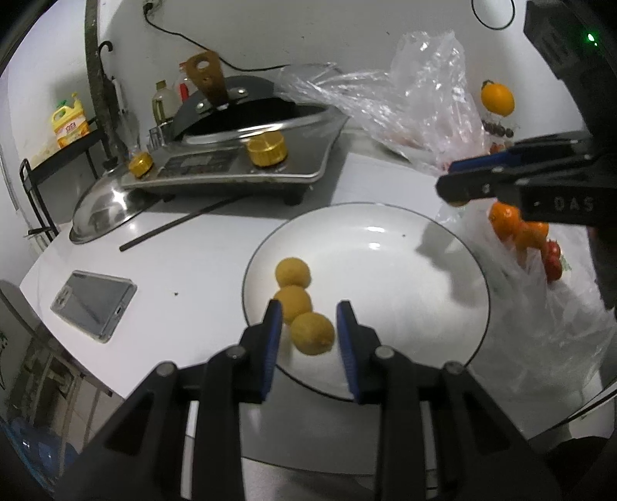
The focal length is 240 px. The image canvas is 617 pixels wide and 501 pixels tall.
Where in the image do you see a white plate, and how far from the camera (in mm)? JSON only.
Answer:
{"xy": [386, 239], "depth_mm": 212}

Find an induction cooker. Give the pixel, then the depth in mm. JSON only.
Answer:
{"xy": [231, 170], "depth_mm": 234}

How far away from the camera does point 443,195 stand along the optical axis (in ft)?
0.441

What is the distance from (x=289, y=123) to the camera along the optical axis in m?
0.289

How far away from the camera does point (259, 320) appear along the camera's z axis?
141 mm

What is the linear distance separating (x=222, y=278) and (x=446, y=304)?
191mm

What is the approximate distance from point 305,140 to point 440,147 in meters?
0.228

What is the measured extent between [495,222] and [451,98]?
24.1 centimetres

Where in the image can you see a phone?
(93, 305)

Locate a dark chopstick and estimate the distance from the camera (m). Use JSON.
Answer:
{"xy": [164, 228], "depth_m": 0.278}

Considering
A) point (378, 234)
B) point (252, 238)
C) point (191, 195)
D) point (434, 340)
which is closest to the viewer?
point (434, 340)

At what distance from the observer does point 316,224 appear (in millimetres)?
214

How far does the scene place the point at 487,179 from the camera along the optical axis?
99 mm

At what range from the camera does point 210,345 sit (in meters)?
0.154

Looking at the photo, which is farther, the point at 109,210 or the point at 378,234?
the point at 109,210

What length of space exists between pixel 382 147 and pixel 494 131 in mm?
332

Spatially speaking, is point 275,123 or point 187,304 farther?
point 275,123

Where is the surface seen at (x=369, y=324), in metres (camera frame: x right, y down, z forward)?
(0.043, 0.052, 0.153)

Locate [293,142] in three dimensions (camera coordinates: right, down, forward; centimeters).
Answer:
(-1.6, -12.1, 24.7)

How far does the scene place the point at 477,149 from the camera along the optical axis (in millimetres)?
305

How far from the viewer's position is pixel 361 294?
0.173 meters

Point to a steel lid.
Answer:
(104,208)
